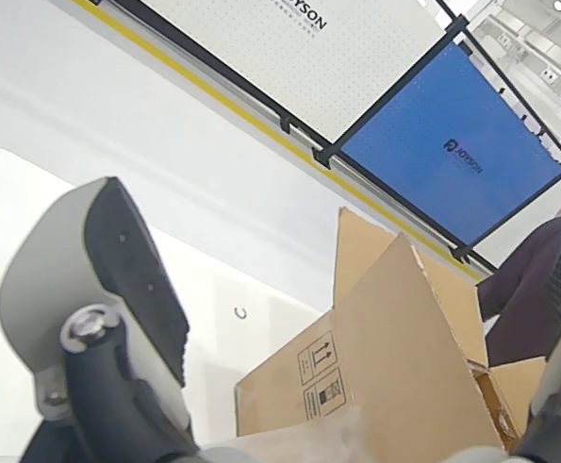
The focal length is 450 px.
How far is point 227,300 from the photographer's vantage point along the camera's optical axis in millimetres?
603

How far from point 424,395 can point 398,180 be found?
274.4cm

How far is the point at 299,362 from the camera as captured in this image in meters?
0.45

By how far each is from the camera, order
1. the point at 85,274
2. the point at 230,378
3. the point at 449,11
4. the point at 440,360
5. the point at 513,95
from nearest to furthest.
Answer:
1. the point at 85,274
2. the point at 440,360
3. the point at 230,378
4. the point at 449,11
5. the point at 513,95

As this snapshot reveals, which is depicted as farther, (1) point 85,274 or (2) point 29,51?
(2) point 29,51

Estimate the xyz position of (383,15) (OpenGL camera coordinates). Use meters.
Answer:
(0.518, 1.110, -2.184)

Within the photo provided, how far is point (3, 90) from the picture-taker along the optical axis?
1419 millimetres

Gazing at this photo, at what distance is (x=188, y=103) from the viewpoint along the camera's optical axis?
6.882 ft

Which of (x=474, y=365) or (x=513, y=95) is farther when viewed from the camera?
(x=513, y=95)

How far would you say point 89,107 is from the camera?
163.6cm

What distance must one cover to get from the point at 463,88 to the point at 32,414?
2629 millimetres

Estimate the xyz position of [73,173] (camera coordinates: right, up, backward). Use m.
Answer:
(-0.610, 0.174, -1.409)

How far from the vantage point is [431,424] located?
11.59 inches

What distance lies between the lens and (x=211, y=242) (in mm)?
1636

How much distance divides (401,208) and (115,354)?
321.1cm

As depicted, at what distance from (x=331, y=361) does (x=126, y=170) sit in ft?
4.36

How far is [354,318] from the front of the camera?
40.2 centimetres

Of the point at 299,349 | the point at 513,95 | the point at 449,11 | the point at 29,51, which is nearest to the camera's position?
the point at 299,349

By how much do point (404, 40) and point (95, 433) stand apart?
253.2 cm

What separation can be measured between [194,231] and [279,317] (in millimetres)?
1016

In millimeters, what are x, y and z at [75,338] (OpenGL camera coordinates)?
(-35, -18, -85)

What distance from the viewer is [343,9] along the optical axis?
7.088 ft

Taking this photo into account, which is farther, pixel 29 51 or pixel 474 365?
pixel 29 51
